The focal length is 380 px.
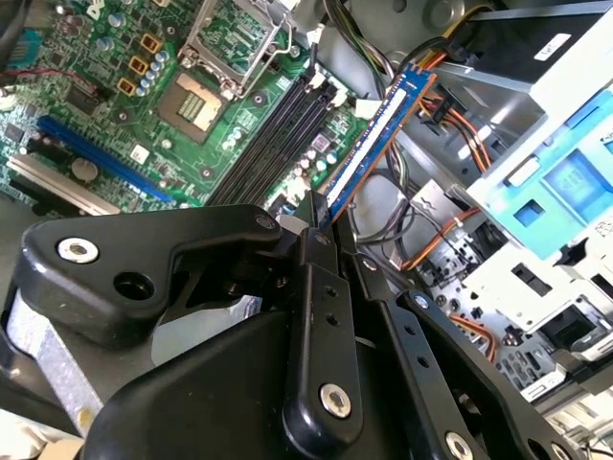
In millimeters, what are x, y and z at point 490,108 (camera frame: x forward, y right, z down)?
(226, 112, -73)

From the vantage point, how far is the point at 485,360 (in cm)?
9.8

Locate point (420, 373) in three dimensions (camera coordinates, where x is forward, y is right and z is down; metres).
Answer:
(0.079, 0.024, 0.030)

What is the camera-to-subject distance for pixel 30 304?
6.7 centimetres

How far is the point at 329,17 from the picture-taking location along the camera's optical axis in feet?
0.86

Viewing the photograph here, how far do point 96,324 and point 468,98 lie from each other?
25.8cm

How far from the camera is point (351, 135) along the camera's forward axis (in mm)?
303

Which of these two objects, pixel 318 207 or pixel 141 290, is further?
pixel 318 207

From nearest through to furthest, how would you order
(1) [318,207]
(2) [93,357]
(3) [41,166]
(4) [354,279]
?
1. (2) [93,357]
2. (4) [354,279]
3. (1) [318,207]
4. (3) [41,166]

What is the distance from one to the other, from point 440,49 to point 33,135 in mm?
300

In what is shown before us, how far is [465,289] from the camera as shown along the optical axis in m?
0.33

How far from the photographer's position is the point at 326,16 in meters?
0.26

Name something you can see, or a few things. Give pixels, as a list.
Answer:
- ram (370, 144)

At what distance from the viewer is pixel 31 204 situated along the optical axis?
324 mm

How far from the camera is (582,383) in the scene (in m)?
0.22

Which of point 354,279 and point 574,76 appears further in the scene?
point 574,76

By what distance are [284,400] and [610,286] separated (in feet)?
0.71

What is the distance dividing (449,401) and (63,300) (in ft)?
0.24
